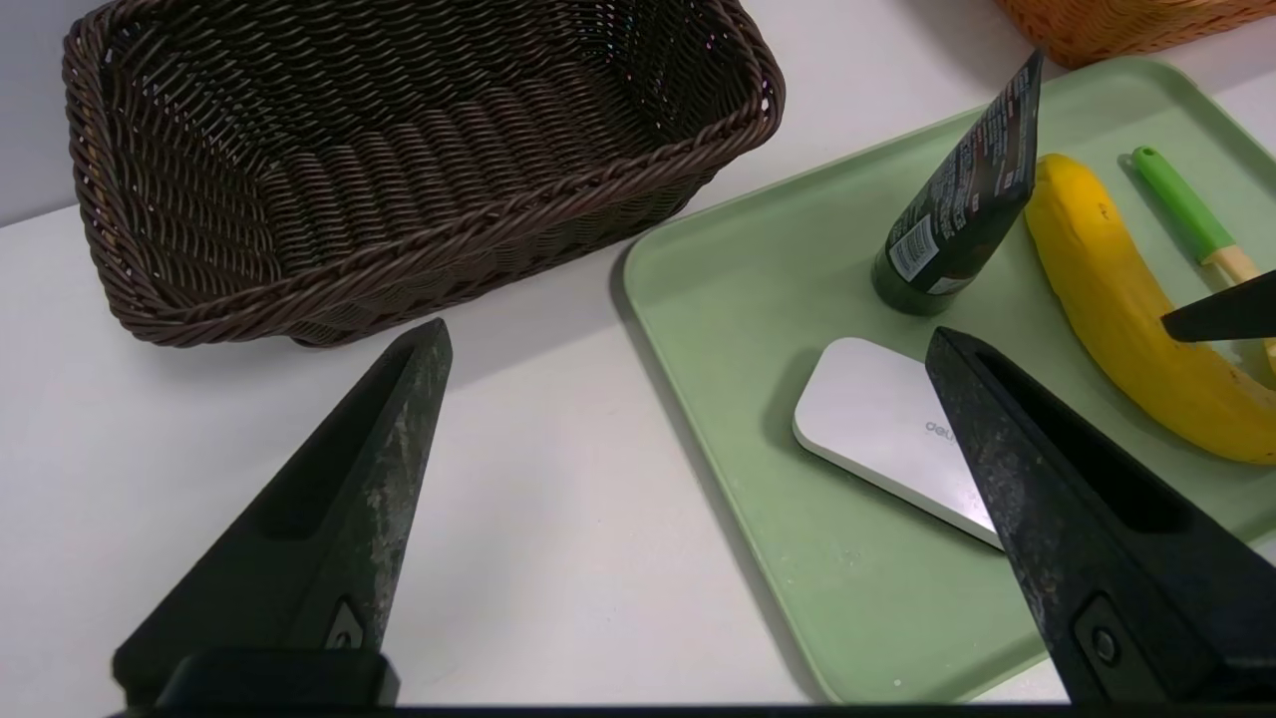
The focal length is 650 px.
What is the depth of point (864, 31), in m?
0.438
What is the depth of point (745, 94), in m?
0.293
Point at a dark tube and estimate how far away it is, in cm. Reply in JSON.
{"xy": [957, 210], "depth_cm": 27.1}
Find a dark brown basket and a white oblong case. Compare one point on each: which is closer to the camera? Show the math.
Dark brown basket: at (400, 151), depth ≈ 38.4 cm
White oblong case: at (877, 428), depth ≈ 29.2 cm
Compare the depths: 29.2 < 38.4
Closer: white oblong case
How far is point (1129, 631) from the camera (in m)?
0.072
